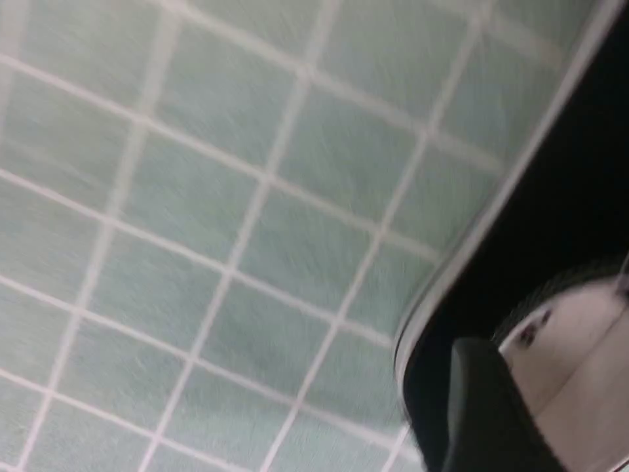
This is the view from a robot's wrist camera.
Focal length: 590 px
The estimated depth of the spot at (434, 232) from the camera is 21.2 cm.
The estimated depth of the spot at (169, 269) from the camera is 21.8 cm.
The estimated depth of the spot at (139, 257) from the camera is 21.7 cm.
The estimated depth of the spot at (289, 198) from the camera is 21.0 cm.
